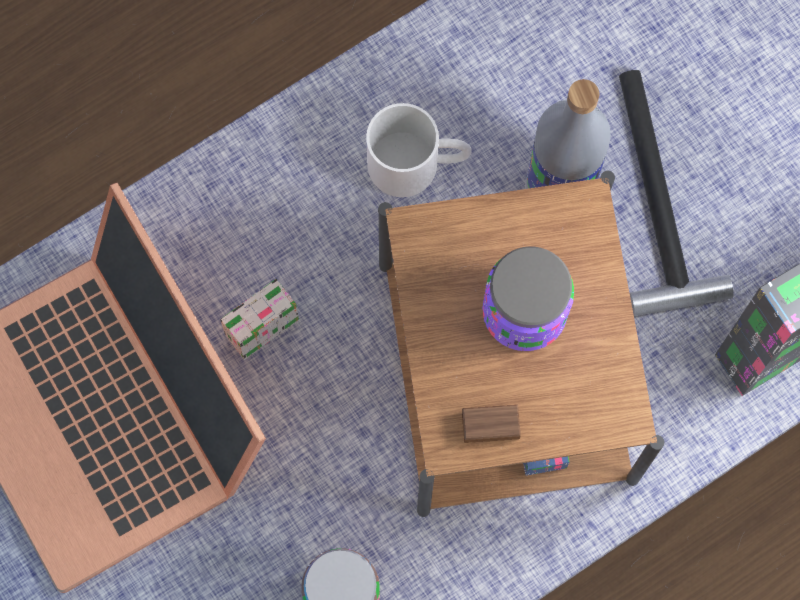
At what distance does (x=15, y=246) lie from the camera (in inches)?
126.87

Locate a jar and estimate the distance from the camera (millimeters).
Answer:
(528, 298), 1913 millimeters

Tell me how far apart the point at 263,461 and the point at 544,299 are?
427 mm

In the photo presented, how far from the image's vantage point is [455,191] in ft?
7.419

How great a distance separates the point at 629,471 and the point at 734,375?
0.157 meters

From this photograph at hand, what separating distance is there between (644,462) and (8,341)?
2.288ft

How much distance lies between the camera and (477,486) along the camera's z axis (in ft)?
7.119

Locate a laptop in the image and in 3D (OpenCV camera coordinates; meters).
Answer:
(114,408), at (-0.306, 0.116, 2.183)

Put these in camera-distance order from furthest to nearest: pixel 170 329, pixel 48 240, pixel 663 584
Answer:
pixel 663 584
pixel 48 240
pixel 170 329

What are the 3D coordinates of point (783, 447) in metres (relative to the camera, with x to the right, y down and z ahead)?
(0.593, 0.228, 3.145)

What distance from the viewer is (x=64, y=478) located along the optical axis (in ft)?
7.099

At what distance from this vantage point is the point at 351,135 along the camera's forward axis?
2.278m

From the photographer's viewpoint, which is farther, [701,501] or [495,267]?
[701,501]

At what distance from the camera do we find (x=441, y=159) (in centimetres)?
224.4

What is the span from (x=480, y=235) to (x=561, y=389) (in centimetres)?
17.5

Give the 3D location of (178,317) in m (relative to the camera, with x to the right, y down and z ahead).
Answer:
(-0.223, 0.018, 2.047)

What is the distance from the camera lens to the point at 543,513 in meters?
2.169

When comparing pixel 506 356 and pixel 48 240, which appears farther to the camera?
pixel 48 240

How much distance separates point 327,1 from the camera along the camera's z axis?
3.333 meters
